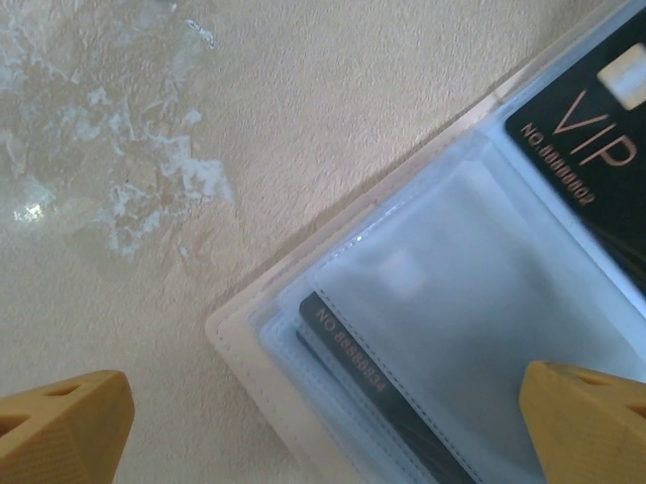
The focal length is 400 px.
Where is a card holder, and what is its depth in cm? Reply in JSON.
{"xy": [458, 291], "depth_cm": 10.2}
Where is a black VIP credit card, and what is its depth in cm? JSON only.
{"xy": [373, 382], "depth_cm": 10.5}
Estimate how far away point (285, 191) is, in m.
0.11
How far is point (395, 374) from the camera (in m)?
0.10
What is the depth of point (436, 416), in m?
0.10
